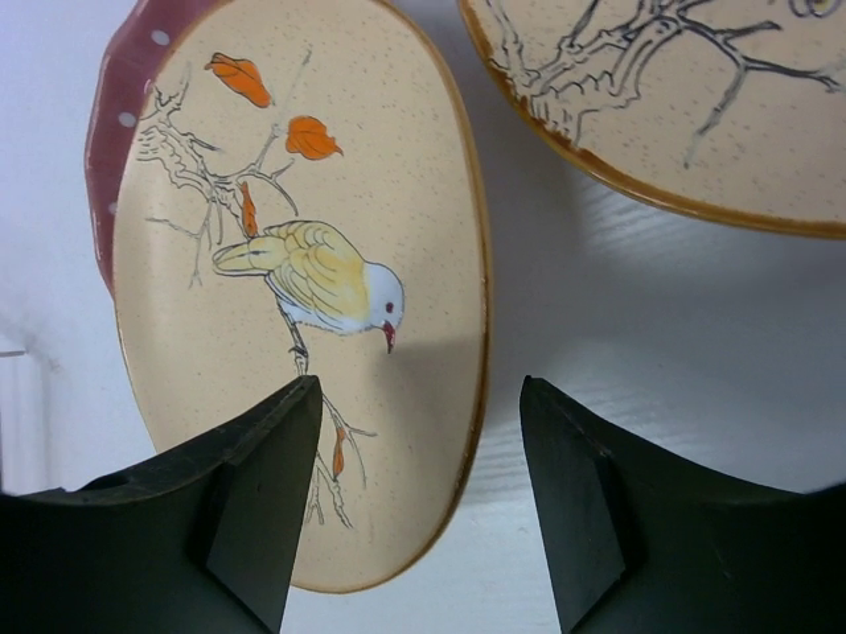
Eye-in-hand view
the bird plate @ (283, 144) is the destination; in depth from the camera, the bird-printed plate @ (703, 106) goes farther
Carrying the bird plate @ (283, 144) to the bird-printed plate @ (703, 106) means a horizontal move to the right in the frame.
